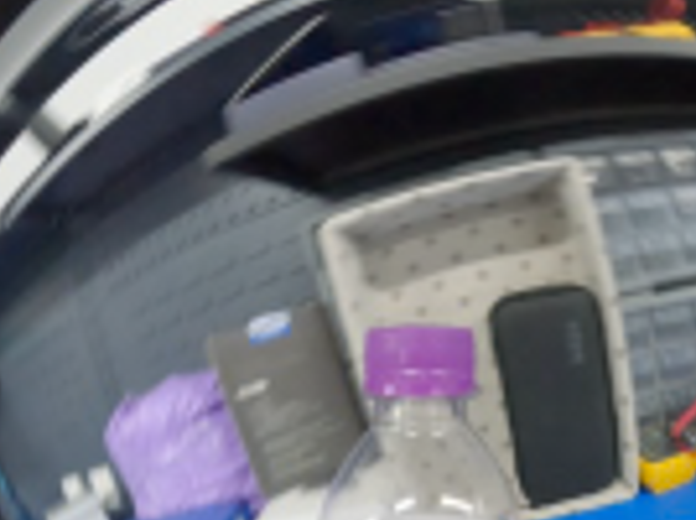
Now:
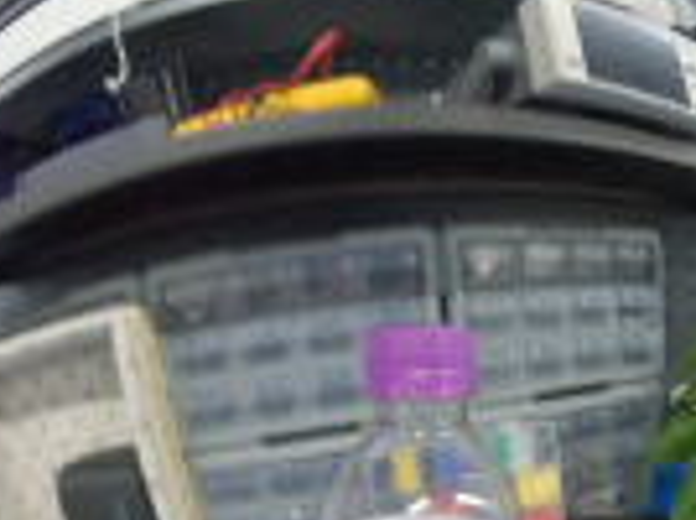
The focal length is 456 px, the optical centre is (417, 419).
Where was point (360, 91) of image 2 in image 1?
[681, 29]
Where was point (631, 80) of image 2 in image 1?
out of view
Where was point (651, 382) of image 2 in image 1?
out of view
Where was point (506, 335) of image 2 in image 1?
out of view
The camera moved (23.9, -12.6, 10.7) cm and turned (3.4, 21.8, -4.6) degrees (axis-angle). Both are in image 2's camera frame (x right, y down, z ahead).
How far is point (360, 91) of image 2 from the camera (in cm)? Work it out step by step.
In image 1: (681, 29)
Lens distortion: too large to triangulate
Depth by eye: about 27.8 cm
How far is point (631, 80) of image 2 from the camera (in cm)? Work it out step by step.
In image 1: out of view, so can't triangulate
Depth by eye: about 22.4 cm
